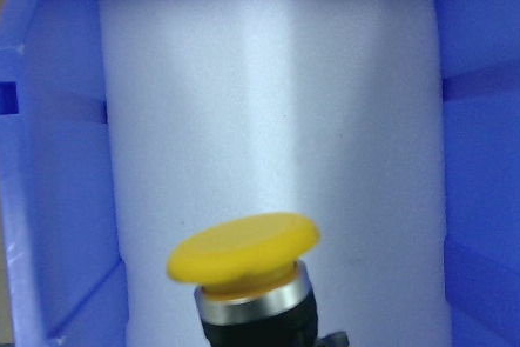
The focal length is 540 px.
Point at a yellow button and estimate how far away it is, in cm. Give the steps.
Pixel: (242, 258)
Endpoints: (171, 278), (318, 236)
Size in the image = sqrt((318 - 171)^2 + (278 - 236)^2) = 153 px
True size ≈ 4.3 cm
Depth = focal length * true size / size in the image = 540 * 4.3 / 153 = 15.2 cm
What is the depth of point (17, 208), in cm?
17.8
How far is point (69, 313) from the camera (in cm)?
20.9
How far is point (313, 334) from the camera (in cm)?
14.8
